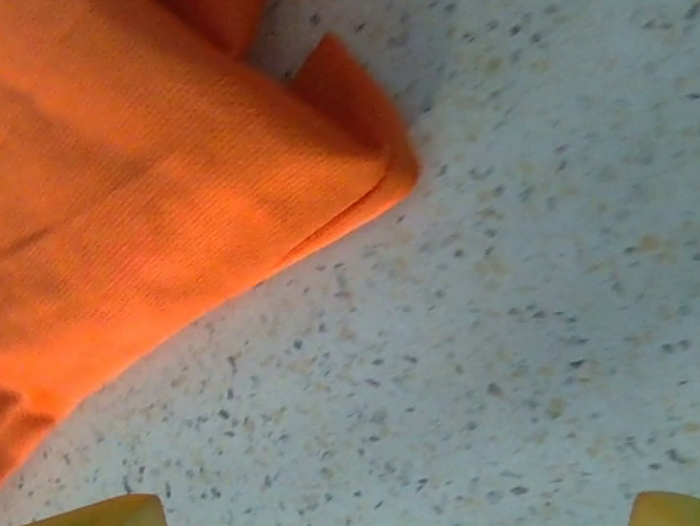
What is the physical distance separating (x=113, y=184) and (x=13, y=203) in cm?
3.5

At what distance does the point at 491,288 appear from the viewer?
0.14m

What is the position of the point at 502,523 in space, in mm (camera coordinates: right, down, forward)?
(36, 62, 144)

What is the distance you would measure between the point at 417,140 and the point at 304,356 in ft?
0.20

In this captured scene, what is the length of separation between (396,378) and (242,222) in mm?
56

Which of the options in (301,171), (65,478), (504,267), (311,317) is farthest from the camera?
(65,478)

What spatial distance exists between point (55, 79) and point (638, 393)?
13.4 centimetres

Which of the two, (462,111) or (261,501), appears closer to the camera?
(462,111)

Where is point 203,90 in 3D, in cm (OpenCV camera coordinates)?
(-2.6, -3.0, 11.5)

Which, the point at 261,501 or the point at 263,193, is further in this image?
the point at 261,501

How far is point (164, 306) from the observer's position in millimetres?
141

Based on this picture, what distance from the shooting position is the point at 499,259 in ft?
0.46

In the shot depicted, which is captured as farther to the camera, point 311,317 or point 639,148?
point 311,317

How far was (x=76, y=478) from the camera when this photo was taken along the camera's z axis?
0.20 meters

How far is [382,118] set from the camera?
0.465 ft

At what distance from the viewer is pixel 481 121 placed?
0.451 feet

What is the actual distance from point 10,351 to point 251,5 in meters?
0.11

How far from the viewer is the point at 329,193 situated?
122 millimetres

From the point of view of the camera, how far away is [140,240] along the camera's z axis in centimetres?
13.2

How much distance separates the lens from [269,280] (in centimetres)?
16.5

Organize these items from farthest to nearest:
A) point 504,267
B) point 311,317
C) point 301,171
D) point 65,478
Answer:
point 65,478, point 311,317, point 504,267, point 301,171

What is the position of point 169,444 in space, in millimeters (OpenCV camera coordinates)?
(-53, 54, 186)

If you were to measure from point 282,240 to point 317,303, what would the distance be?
35mm
